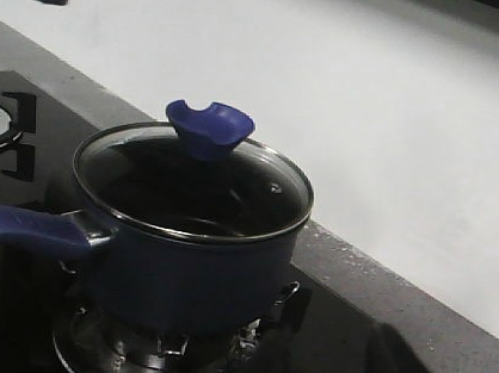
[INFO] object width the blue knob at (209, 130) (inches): 1.9
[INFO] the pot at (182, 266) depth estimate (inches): 14.3
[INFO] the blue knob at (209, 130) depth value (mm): 396
